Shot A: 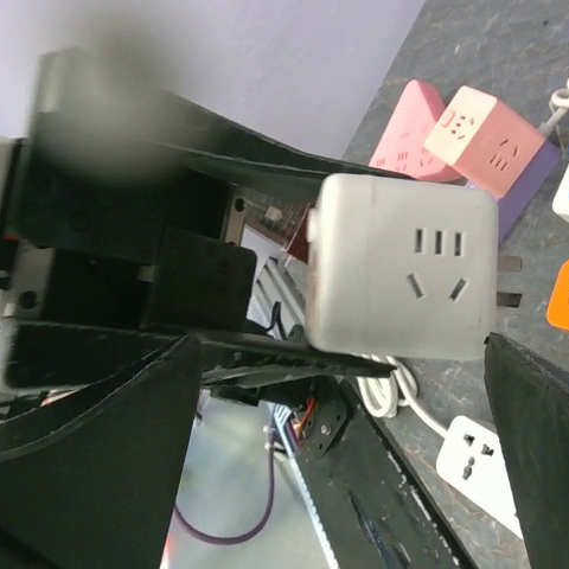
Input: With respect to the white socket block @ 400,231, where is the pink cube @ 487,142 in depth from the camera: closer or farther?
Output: farther
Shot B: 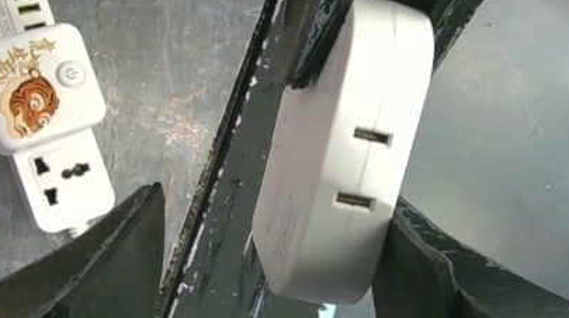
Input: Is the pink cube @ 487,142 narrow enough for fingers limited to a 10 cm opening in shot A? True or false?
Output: true
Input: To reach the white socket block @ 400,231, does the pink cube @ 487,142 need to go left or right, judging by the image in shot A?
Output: left
